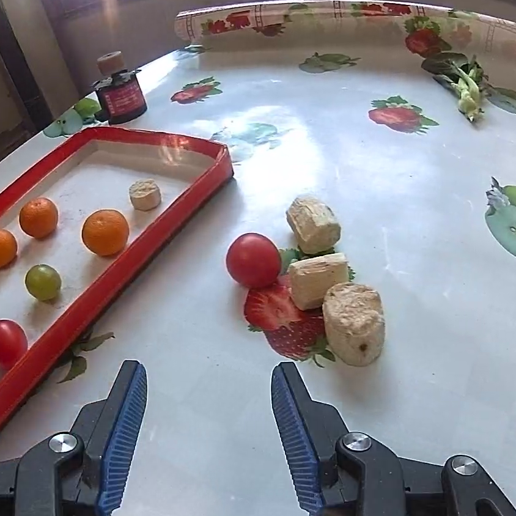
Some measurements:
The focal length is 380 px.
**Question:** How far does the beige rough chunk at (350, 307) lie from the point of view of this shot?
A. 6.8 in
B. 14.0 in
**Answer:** A

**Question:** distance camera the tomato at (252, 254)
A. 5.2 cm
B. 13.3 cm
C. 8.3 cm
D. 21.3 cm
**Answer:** D

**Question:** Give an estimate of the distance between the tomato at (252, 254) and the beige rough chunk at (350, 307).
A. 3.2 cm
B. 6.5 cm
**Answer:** B

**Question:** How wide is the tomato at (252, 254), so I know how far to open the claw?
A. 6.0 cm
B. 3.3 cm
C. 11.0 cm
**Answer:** B

